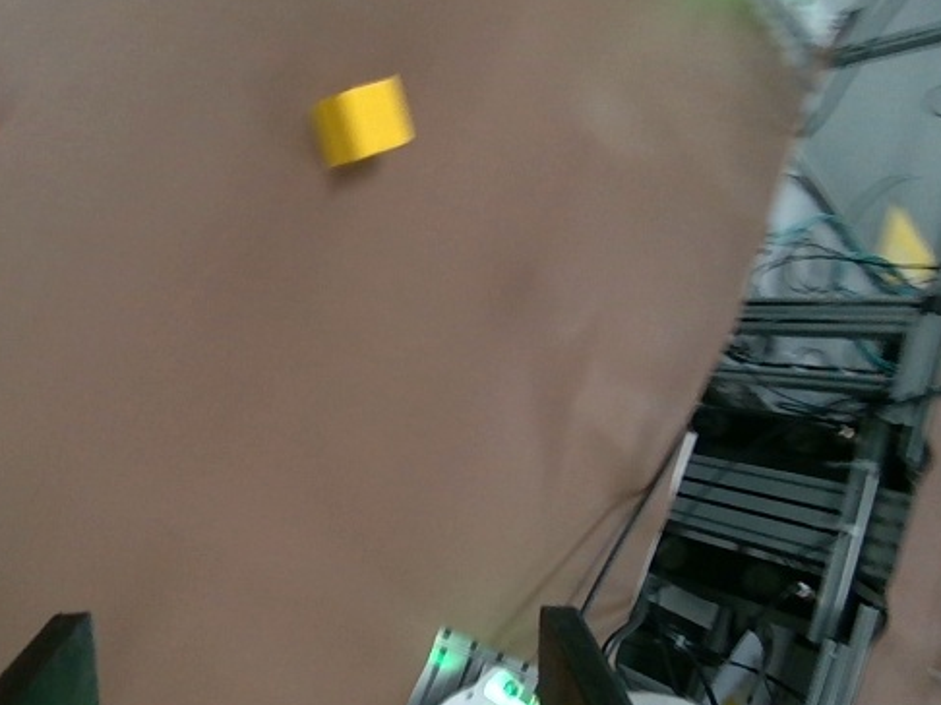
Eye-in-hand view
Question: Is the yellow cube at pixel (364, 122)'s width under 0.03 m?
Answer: No

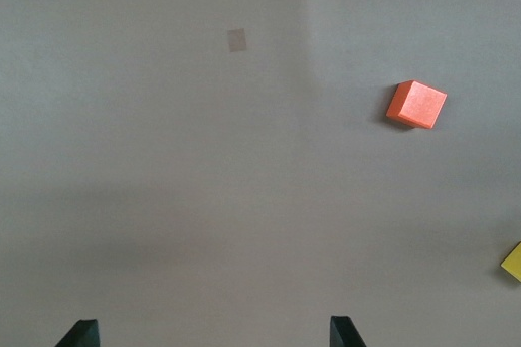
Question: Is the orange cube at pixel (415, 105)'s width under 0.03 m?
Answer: No

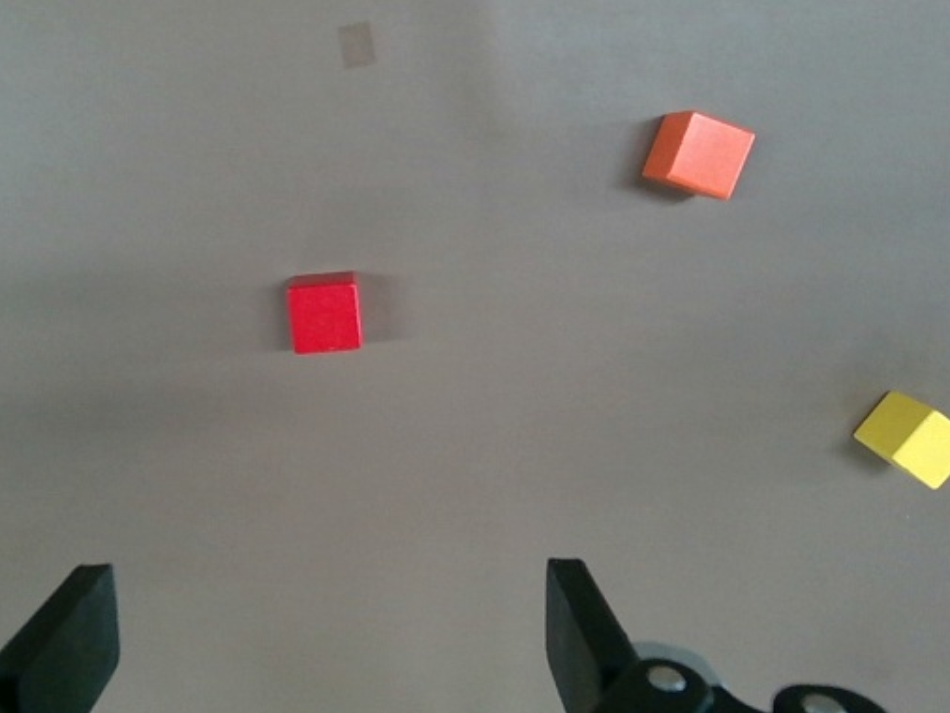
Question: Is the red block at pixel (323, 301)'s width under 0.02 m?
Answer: No

